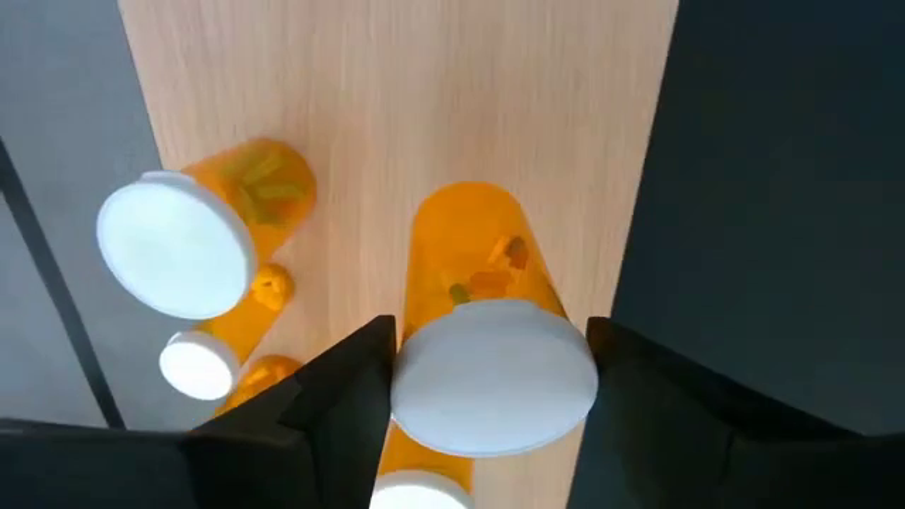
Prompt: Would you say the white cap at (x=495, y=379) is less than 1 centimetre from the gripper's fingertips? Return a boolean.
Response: False

